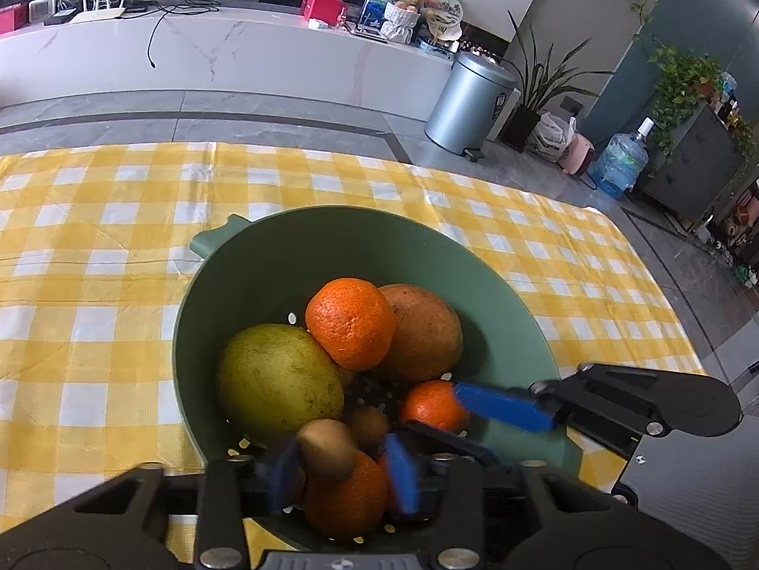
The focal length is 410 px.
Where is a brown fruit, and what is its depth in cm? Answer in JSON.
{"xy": [425, 350], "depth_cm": 21.7}
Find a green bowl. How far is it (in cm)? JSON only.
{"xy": [262, 270], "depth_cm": 20.9}
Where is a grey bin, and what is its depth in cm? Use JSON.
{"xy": [479, 86], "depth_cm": 118.5}
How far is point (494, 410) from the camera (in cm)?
18.2
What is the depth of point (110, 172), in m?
0.301
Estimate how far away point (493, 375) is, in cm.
24.0
